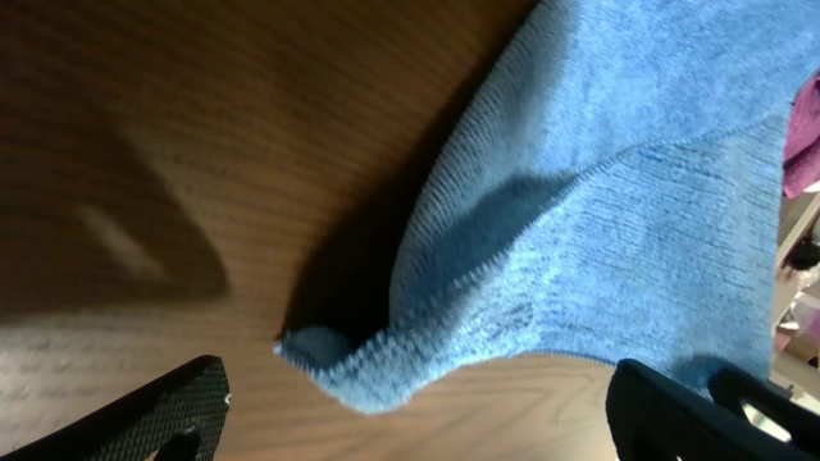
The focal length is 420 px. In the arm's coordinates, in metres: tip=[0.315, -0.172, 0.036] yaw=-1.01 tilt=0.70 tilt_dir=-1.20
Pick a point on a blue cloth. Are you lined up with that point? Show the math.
Blue cloth: at (587, 249)
Going straight down, the gripper lands at: (312, 277)
Gap right in the image ≈ 0.120 m
Gap up in the image ≈ -0.028 m (as if seen from straight overhead; perspective puts the point's pixel above the landing spot)
Image right, in the arm's axes = (cos(yaw), sin(yaw)) = (cos(-1.01), sin(-1.01)) = (0.532, -0.847)
Image up, in the arm's axes = (-sin(yaw), cos(yaw)) = (0.847, 0.532)
Move = gap right × image right + gap up × image up = 0.120 × (0.532, -0.847) + (-0.028) × (0.847, 0.532) = (0.040, -0.117) m
New position = tip + move = (0.315, -0.172) + (0.040, -0.117) = (0.355, -0.289) m
Length of the move = √(0.040² + (-0.117)²) = 0.124 m
Lined up (within 0.02 m)? 0.124 ≥ 0.02, so no
